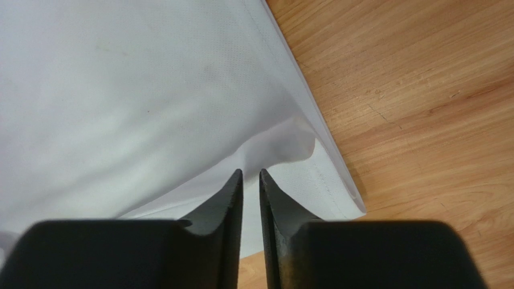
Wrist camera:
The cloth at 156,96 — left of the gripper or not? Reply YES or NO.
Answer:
YES
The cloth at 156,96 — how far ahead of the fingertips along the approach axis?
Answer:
around 6.7 centimetres
